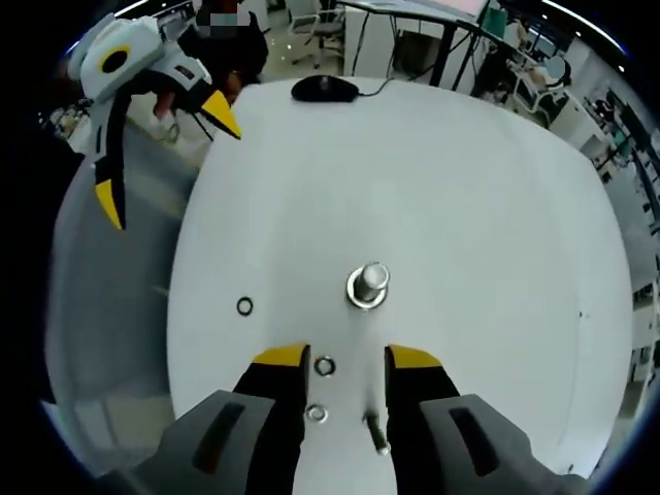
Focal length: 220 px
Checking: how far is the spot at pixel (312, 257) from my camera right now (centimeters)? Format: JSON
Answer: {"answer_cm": 20.6}
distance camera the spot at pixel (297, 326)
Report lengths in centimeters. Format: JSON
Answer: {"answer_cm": 18.5}
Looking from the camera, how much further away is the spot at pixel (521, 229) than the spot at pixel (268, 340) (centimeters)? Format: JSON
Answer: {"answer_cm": 3.6}
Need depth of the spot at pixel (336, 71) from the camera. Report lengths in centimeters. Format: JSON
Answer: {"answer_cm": 151.1}
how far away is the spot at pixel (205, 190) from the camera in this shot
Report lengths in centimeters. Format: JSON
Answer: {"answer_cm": 23.8}
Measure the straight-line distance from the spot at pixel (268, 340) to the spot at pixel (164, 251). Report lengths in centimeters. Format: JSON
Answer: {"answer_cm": 17.7}
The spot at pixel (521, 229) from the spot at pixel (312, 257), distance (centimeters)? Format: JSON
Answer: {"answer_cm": 27.2}
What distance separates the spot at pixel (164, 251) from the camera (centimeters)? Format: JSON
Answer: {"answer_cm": 21.1}
